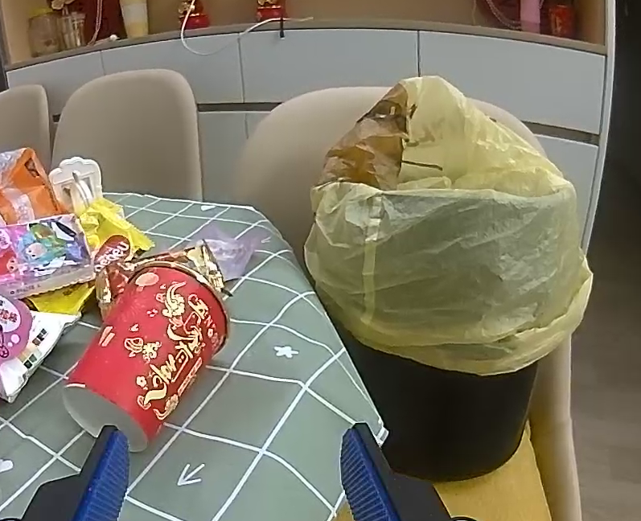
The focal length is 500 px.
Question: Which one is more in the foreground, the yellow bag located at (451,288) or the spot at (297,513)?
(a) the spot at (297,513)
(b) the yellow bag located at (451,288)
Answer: a

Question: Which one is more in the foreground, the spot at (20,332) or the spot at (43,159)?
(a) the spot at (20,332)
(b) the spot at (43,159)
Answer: a

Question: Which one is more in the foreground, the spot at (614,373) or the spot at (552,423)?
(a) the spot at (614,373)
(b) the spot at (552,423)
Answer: b

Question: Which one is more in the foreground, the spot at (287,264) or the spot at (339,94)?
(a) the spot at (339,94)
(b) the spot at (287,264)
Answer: b

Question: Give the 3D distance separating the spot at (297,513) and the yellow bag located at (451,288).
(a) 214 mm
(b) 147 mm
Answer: a

